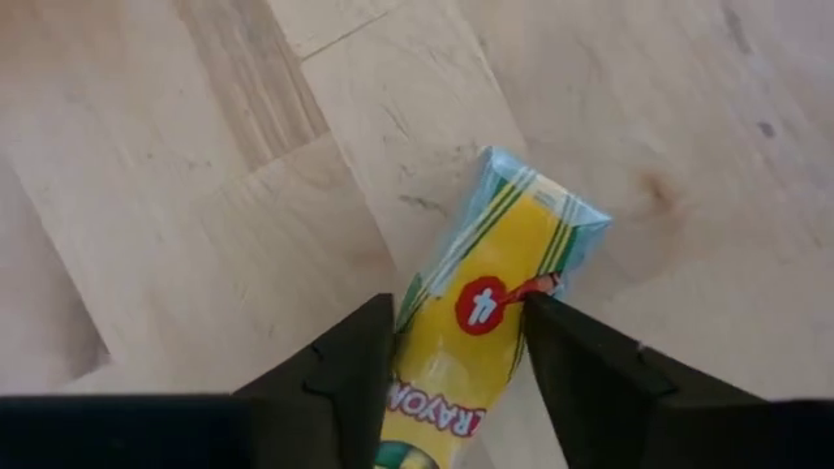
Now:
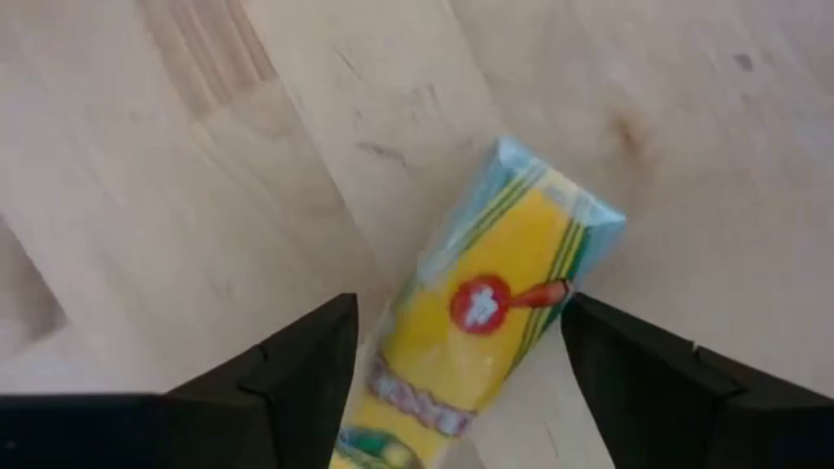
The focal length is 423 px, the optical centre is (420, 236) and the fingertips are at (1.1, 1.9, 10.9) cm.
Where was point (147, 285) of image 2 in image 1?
[191, 327]
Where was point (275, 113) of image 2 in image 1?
[326, 166]
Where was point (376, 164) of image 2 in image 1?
[420, 215]
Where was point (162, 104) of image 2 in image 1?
[221, 155]
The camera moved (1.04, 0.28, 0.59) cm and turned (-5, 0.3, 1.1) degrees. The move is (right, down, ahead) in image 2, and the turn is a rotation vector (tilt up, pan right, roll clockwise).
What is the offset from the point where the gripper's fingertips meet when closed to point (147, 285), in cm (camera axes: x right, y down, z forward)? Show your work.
In image 1: (191, 327)
Lens distortion: small
Corrected for the turn = (191, 327) rotated by (5, -0.3, -1.1) degrees = (193, 294)
Parallax in x = 193 - 147 = 46 px
Pixels from centre = 193 - 420 = -227 px
Depth = (focal length * move right - pixels from centre * move ahead) / parallax = (423 * 1.04 - (-227) * 0.59) / 46 = (439.92 - (-133.93)) / 46 = 573.85 / 46 = 12.5 cm
Right of the camera = (x - centre x) * depth / focal length = (147 - 420) * 12.5 / 423 = -8.1 cm
Down from the camera = (y - centre y) * depth / focal length = (285 - 236) * 12.5 / 423 = 1.4 cm
Offset = (right, down, depth) - fingertips = (-8.1, 1.4, 12.5) - (1.1, 1.9, 10.9) = (-9.2, -0.5, 1.6) cm
Would closing now pinch that exact spot? no
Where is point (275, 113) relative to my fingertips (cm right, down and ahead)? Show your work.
In image 1: (326, 166)
Lens distortion: small
Corrected for the turn = (326, 166) rotated by (5, -0.3, -1.1) degrees = (320, 129)
Parallax in x = 320 - 275 = 45 px
Pixels from centre = 320 - 420 = -100 px
Depth = (focal length * move right - pixels from centre * move ahead) / parallax = (423 * 1.04 - (-100) * 0.59) / 45 = (439.92 - (-59)) / 45 = 498.92 / 45 = 11.1 cm
Right of the camera = (x - centre x) * depth / focal length = (275 - 420) * 11.1 / 423 = -3.8 cm
Down from the camera = (y - centre y) * depth / focal length = (113 - 236) * 11.1 / 423 = -3.2 cm
Offset = (right, down, depth) - fingertips = (-3.8, -3.2, 11.1) - (1.1, 1.9, 10.9) = (-4.9, -5.1, 0.2) cm
Would closing now pinch that exact spot? no
